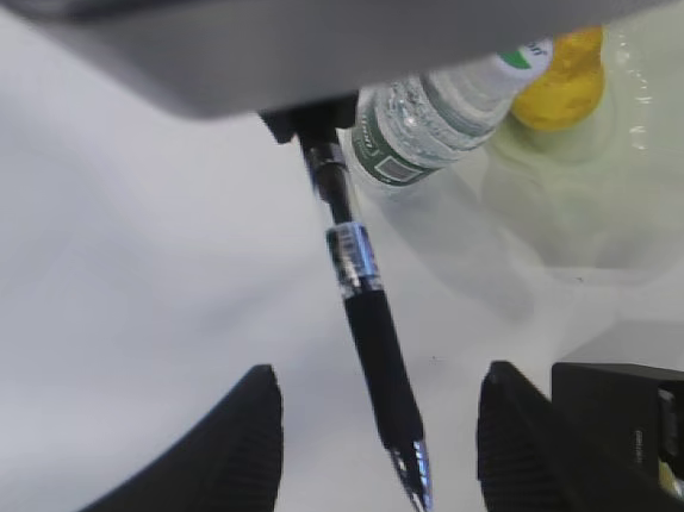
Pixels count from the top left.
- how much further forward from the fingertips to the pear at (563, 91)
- 28.8 cm
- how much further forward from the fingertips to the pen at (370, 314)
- 4.3 cm
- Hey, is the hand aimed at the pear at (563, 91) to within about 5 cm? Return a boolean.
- False
